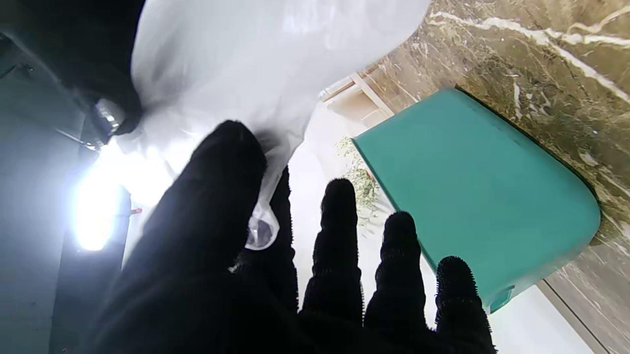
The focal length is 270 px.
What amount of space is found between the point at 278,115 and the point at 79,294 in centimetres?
290.2

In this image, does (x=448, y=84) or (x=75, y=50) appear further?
(x=448, y=84)

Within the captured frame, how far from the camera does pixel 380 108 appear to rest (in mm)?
816

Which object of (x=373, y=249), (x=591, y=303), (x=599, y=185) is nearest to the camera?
(x=599, y=185)

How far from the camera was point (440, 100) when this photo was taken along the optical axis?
32.7cm

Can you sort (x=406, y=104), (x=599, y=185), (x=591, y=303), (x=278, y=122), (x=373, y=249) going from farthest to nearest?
(x=373, y=249)
(x=406, y=104)
(x=591, y=303)
(x=599, y=185)
(x=278, y=122)

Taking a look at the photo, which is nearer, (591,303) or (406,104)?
(591,303)

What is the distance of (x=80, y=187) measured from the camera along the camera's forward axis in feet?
7.793

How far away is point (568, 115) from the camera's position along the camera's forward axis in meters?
0.202

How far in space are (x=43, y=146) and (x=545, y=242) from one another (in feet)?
10.728

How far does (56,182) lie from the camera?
224.4 centimetres

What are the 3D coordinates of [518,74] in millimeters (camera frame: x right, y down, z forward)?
(168, -89, 224)

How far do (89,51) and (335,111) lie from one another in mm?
936

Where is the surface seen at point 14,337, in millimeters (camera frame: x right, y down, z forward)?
(-2033, 1039, 1745)

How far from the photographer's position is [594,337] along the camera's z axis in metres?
0.386

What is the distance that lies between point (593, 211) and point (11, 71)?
364.9 centimetres

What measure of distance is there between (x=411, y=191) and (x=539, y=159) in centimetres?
11.4

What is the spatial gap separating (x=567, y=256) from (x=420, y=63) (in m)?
0.285

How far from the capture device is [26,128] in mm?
2205

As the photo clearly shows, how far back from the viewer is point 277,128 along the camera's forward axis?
0.359ft

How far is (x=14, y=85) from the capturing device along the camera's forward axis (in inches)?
88.05

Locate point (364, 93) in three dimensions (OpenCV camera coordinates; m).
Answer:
(0.164, -0.316, 0.967)

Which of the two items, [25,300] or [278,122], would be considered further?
[25,300]
